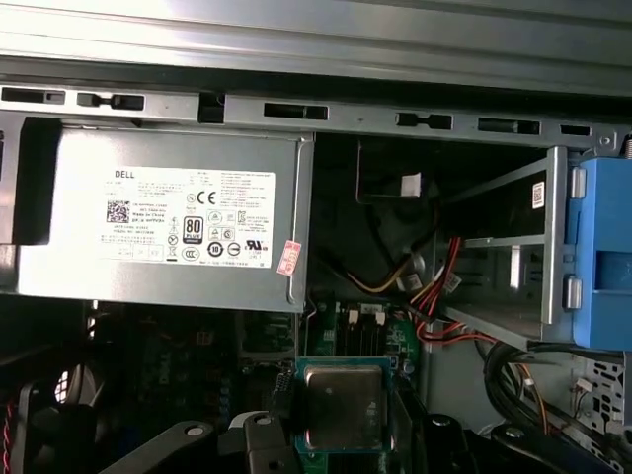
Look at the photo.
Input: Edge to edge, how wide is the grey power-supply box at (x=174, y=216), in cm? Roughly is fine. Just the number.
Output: 8
